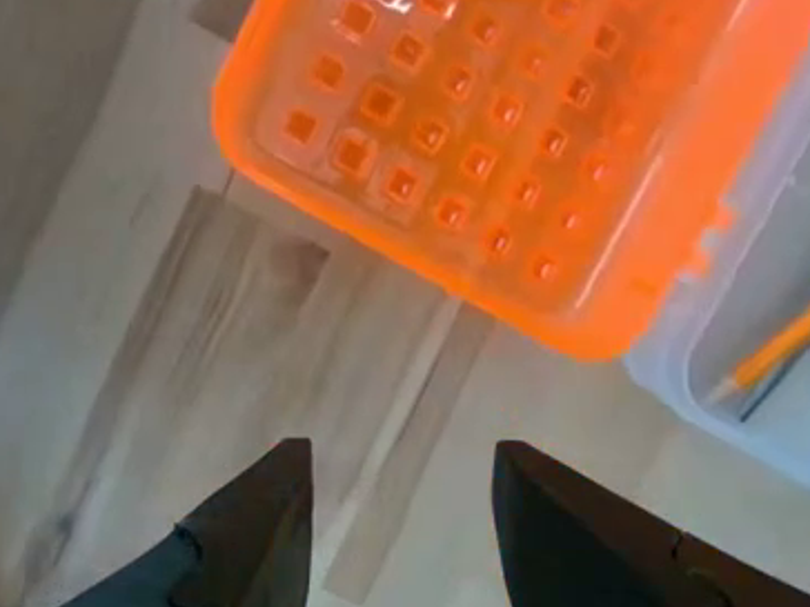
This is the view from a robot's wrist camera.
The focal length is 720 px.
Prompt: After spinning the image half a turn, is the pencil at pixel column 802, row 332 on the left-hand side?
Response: Yes

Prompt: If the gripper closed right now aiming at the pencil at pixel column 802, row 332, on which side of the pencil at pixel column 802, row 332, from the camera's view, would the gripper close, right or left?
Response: Left

